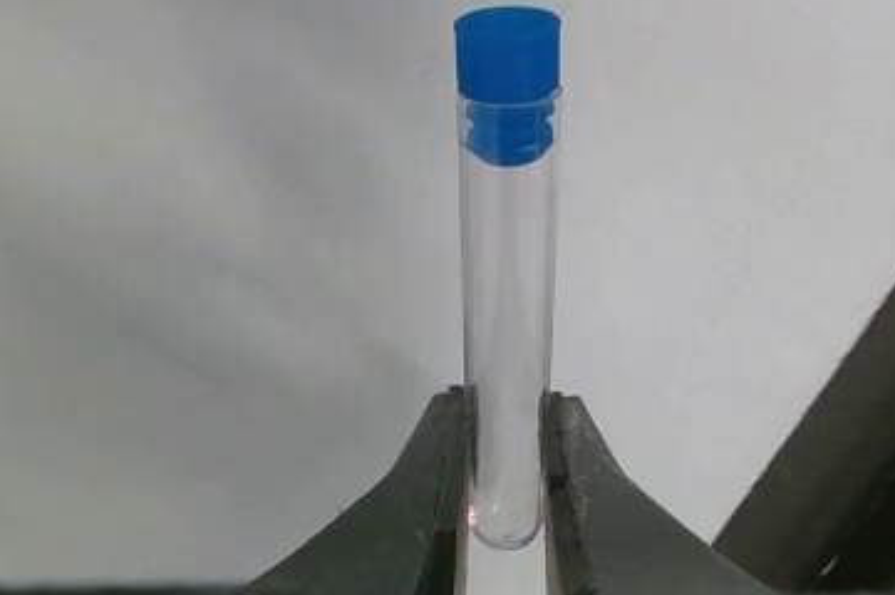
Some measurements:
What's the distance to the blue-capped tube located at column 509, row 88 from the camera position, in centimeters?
11.4 centimeters.
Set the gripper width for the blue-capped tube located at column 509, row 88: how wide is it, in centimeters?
1.3 centimeters.
